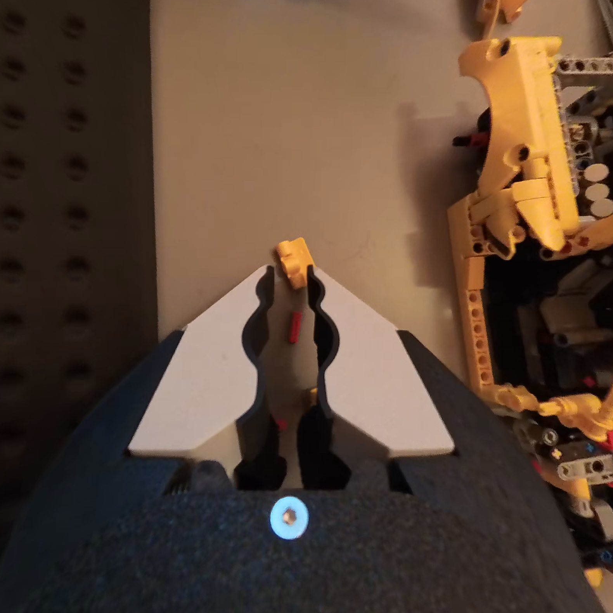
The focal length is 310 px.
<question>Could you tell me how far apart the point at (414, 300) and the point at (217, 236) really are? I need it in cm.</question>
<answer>10.8cm</answer>
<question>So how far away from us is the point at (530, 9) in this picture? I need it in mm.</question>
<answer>195mm</answer>
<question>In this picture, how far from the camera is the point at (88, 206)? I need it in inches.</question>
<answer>5.1in</answer>
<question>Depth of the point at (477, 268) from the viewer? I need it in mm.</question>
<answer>161mm</answer>
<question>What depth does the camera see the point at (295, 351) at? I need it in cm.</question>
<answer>15.6cm</answer>
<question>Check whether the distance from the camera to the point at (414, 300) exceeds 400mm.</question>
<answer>No</answer>
